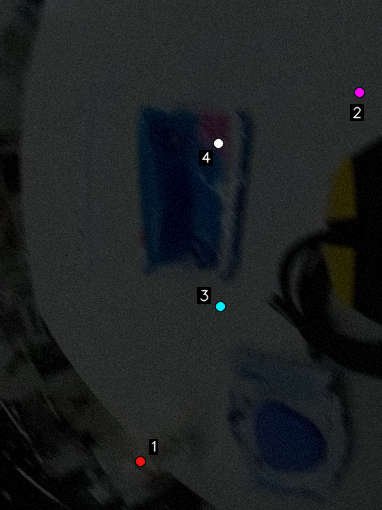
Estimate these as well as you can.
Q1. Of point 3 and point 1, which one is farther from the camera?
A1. point 1

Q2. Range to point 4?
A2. 0.179 metres

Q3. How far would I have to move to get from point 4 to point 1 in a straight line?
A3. 0.413 metres

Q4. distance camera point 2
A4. 0.108 metres

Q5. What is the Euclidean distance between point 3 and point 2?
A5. 0.190 metres

